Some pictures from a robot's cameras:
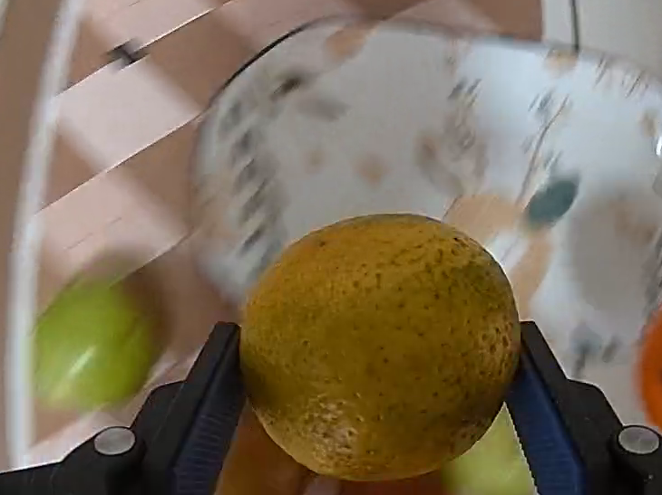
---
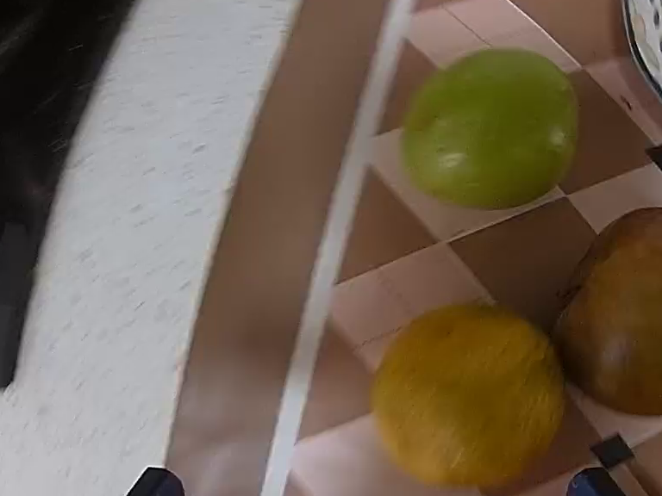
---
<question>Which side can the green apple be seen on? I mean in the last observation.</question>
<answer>Right.</answer>
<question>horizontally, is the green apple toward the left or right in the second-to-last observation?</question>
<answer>Left.</answer>
